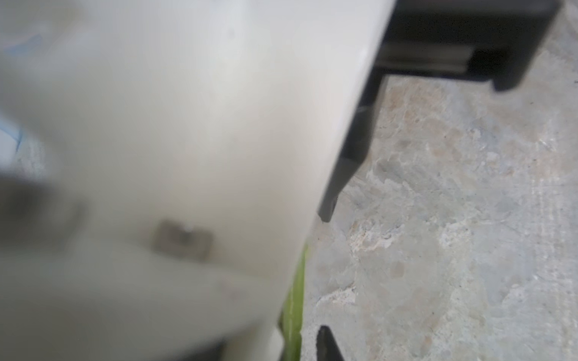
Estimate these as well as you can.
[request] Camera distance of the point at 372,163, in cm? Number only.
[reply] 16.8
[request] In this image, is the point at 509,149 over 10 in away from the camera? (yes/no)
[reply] no
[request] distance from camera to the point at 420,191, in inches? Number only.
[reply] 6.1
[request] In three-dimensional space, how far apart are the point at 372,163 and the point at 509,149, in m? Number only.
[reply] 0.081
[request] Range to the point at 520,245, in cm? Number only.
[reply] 13.3
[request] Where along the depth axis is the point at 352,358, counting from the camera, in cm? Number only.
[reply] 14.1
